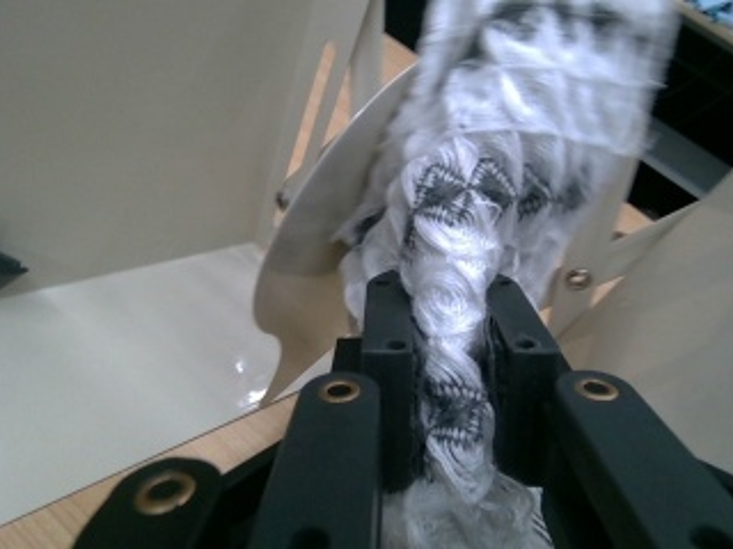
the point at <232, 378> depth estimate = 21.0 cm
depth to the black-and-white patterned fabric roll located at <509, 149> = 9.0 cm
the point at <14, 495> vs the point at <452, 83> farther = the point at <14, 495>
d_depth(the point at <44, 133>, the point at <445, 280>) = 8.2 cm
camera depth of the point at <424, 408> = 8.1 cm
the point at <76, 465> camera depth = 17.1 cm
